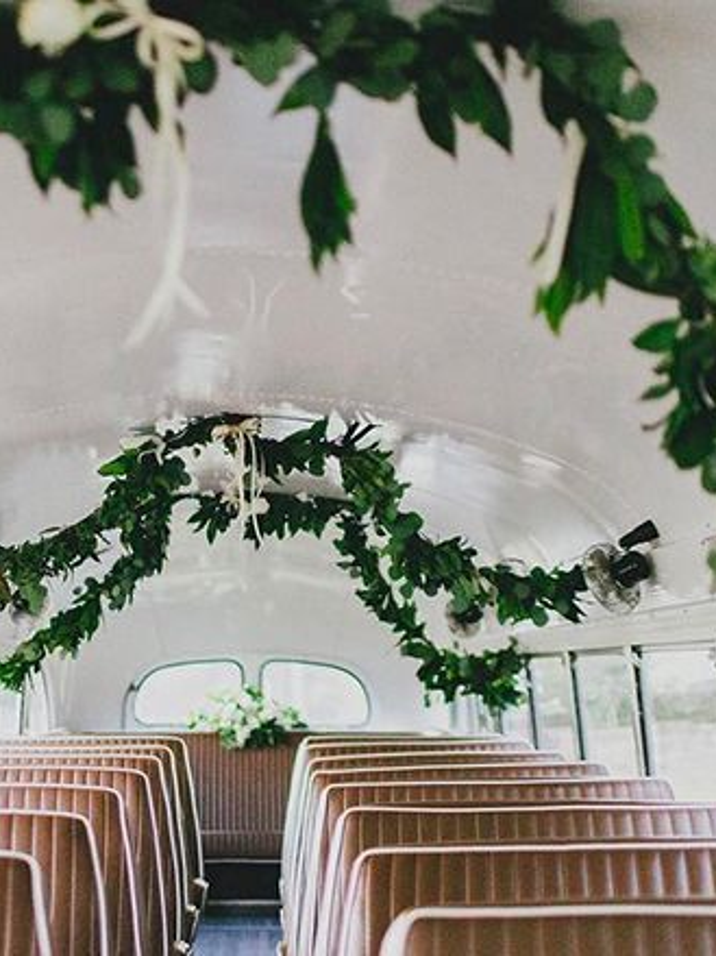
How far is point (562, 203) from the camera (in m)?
1.274
